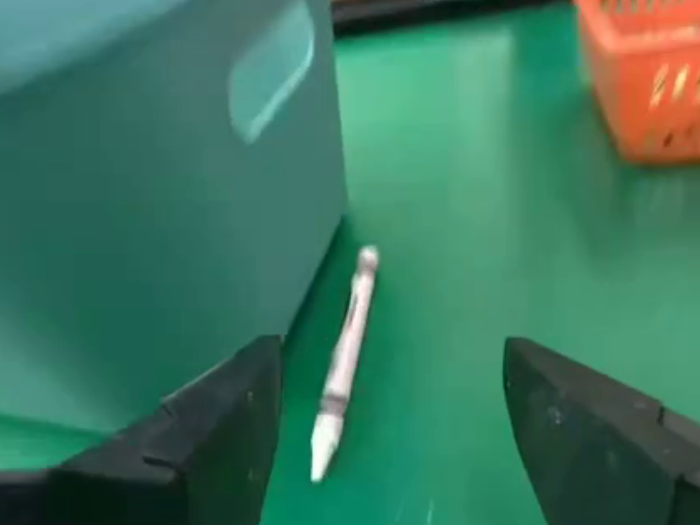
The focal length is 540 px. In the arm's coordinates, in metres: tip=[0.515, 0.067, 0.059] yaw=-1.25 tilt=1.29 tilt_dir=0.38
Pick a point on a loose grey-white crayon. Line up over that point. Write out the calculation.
Loose grey-white crayon: at (344, 361)
Spot straight below the gripper: (430, 500)
Gap right in the image ≈ -0.021 m
Gap up in the image ≈ 0.047 m
Image right, in the arm's axes = (cos(yaw), sin(yaw)) = (cos(-1.25), sin(-1.25)) = (0.315, -0.949)
Image up, in the arm's axes = (-sin(yaw), cos(yaw)) = (0.949, 0.315)
Move = gap right · image right + gap up · image up = -0.021 · (0.315, -0.949) + 0.047 · (0.949, 0.315) = (0.038, 0.035) m
New position = tip + move = (0.515, 0.067) + (0.038, 0.035) = (0.553, 0.102) m
Distance to move = √(0.038² + 0.035²) = 0.052 m
Lined up before the move (within 0.02 m)? 0.052 ≥ 0.02, so no
